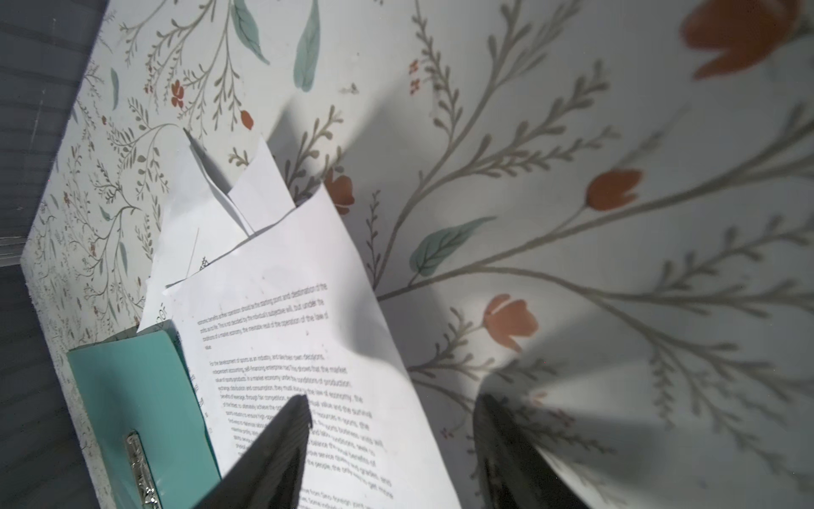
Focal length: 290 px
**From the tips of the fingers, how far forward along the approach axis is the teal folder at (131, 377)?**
156mm.

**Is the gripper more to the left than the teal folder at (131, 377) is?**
No.

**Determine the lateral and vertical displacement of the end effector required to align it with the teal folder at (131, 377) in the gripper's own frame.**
276mm left / 165mm down.

